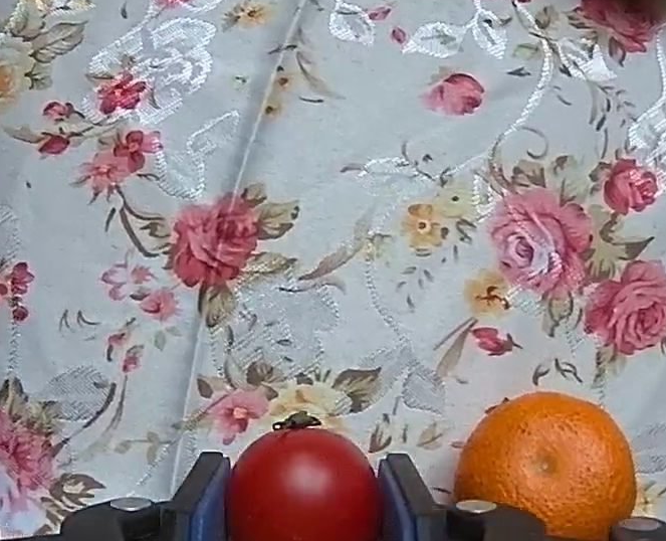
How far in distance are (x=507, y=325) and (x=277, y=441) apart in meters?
0.07

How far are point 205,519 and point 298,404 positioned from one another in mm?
58

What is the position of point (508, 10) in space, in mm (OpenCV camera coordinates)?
(49, -72, 196)

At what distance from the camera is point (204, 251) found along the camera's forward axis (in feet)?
0.57

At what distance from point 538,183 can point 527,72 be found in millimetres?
32

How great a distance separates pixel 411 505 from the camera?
0.12 metres

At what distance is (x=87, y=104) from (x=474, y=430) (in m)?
0.12

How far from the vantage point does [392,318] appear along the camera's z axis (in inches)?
6.92

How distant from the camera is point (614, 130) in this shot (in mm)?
192

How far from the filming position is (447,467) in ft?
0.56

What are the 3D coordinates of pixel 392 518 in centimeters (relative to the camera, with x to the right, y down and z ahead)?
(1.0, 4.2, 12.4)

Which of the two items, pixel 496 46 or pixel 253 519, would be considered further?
pixel 496 46

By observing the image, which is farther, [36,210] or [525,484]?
[36,210]

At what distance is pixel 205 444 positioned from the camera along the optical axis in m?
0.17

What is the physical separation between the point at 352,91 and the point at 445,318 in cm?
6.2

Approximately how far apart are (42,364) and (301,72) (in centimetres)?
9.6

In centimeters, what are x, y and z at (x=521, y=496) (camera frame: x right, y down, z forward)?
(3.9, 4.6, 14.4)

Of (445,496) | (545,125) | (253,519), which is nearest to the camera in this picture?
(253,519)

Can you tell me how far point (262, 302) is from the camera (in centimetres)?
17.4

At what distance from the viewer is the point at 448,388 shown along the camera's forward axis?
0.17 meters

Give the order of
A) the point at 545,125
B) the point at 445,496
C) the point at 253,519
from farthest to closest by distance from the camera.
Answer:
1. the point at 545,125
2. the point at 445,496
3. the point at 253,519

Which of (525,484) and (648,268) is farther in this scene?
(648,268)

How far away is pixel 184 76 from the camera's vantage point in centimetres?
18.3
